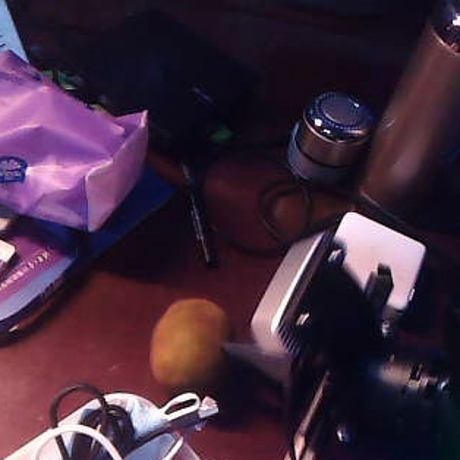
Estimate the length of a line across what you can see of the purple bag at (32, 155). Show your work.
Real size ≈ 9.5 cm
Opposite edges: (10, 207), (61, 90)
Size in pixels = √((61 - 10)² + (207 - 90)²) = 128 px
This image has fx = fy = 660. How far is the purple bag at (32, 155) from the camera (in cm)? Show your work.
Depth = focal length × real size / size in pixels = 660 × 9.5 / 128 = 49.0 cm
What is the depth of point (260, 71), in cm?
71.2
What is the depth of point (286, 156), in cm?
64.9
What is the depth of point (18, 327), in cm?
49.8
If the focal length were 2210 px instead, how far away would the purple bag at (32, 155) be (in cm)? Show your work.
Depth = focal length × real size / size in pixels = 2210 × 9.5 / 128 = 164.0 cm
